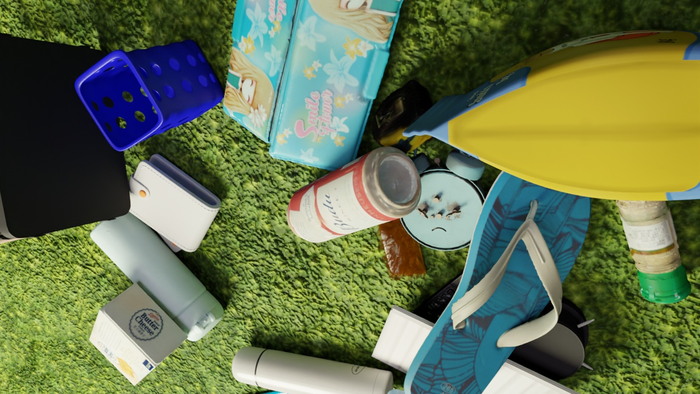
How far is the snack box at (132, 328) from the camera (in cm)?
72.2
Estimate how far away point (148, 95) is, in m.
0.503
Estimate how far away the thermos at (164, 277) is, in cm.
69.4
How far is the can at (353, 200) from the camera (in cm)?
51.3
